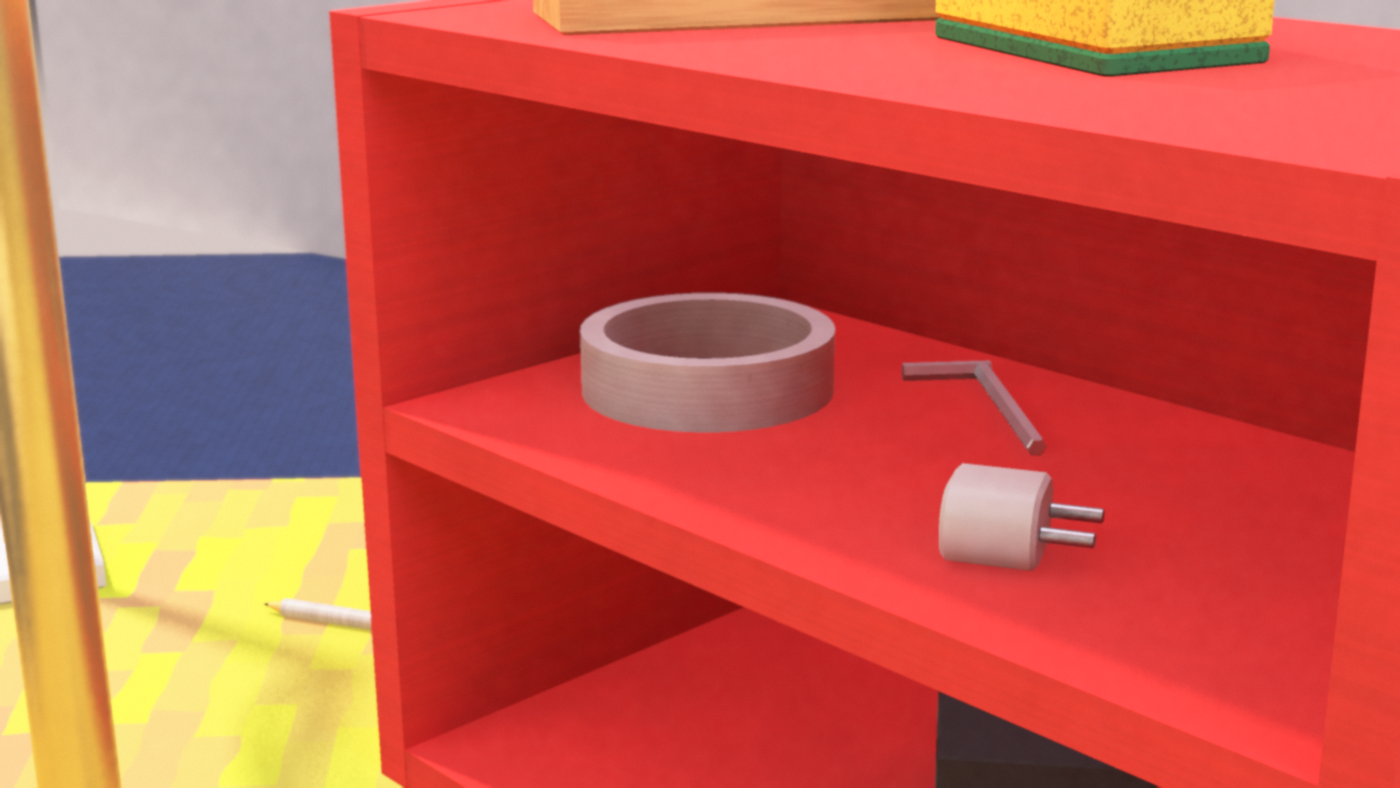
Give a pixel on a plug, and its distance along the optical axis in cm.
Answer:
[1006, 518], 52.5 cm

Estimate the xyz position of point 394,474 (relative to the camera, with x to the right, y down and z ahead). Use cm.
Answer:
(-11.2, 2.9, 68.5)

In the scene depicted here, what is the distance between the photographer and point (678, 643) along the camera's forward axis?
804 millimetres

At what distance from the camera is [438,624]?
71.6 centimetres

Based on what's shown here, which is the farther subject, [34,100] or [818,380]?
[818,380]

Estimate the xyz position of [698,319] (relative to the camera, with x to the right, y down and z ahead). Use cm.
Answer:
(-0.1, -2.9, 72.2)

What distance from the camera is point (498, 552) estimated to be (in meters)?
0.729

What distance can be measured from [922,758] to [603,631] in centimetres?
14.8

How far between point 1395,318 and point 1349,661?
3.07 inches

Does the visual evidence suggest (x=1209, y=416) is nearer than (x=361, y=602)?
Yes

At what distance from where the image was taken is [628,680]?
0.772 metres

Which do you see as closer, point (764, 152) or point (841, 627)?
point (841, 627)

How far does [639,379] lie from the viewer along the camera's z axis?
2.126ft

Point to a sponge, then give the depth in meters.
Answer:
[1114, 32], 0.496 meters

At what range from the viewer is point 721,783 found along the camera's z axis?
694mm

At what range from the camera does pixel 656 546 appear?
1.895 feet

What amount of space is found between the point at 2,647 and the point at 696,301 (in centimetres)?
36.7

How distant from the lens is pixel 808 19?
1.967 ft

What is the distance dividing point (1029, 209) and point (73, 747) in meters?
0.382
